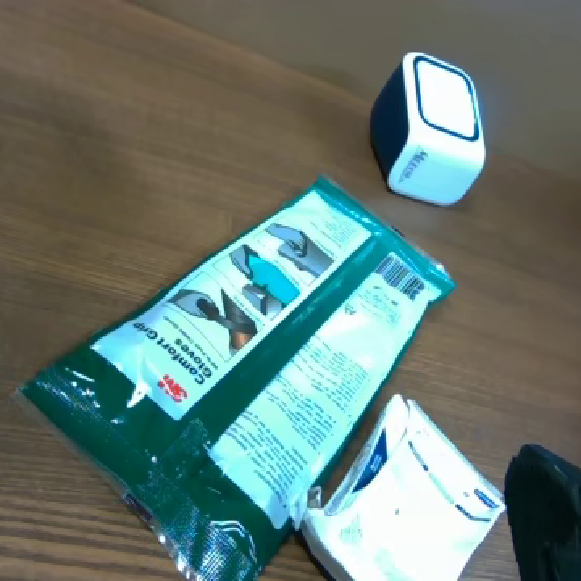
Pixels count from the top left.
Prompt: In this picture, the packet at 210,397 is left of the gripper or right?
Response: Left

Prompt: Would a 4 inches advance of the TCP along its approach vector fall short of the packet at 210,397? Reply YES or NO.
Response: YES

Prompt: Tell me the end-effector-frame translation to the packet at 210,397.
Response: Left: 0.6 inches; down: 3.7 inches; forward: 5.8 inches

